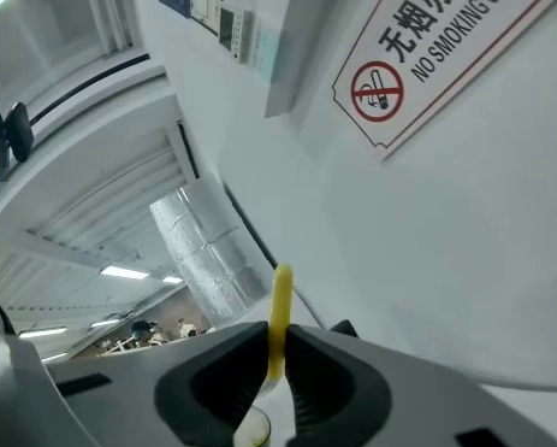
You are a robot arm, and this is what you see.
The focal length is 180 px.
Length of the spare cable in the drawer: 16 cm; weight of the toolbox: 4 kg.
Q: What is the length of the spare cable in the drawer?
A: 16 cm
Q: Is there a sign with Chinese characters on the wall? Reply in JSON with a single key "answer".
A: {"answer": "yes"}
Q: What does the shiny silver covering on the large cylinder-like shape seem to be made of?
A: It seems to be made of metal foil.
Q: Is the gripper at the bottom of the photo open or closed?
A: Nearly closed, on something yellow
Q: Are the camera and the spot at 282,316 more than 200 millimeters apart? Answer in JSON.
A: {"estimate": false}
